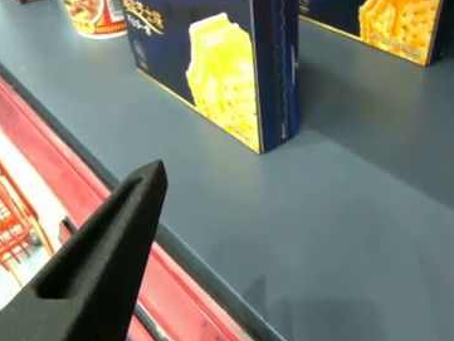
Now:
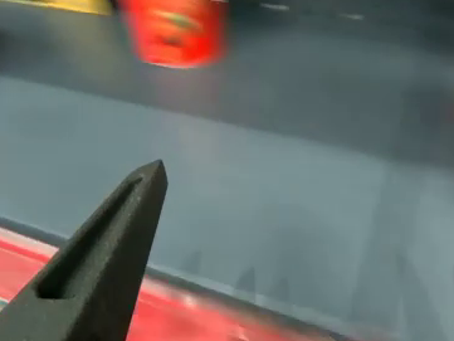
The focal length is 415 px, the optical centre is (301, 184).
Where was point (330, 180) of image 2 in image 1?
out of view
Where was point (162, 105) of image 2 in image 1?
out of view
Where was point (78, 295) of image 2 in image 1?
on the gripper
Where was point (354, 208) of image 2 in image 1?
out of view
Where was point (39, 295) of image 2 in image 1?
on the gripper
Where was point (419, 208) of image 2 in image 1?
out of view
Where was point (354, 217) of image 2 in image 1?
out of view
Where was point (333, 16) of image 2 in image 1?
out of view
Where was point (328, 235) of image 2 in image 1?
out of view
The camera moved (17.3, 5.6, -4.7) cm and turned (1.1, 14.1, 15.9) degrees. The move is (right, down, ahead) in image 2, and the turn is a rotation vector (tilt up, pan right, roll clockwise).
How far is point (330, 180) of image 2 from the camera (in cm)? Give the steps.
In image 1: out of view, so can't triangulate
Estimated depth ≈ 25.7 cm
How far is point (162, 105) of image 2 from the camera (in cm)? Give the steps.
In image 1: out of view, so can't triangulate
Estimated depth ≈ 31.5 cm
